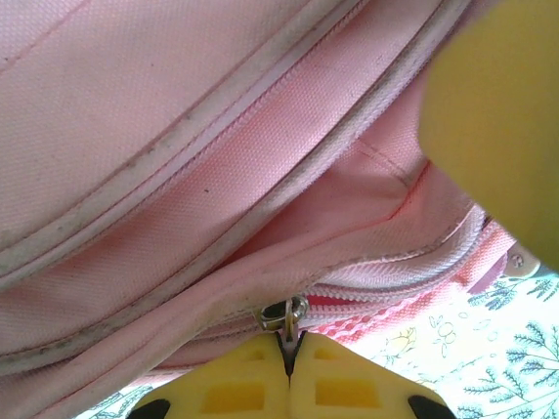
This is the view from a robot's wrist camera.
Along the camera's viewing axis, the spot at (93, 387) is 8.4 cm out.
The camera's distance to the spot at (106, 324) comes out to 8.4 cm.
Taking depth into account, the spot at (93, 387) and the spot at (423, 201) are 8.9 cm apart.
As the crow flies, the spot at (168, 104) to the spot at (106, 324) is 5.0 cm.
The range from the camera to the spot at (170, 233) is 8.3 cm.
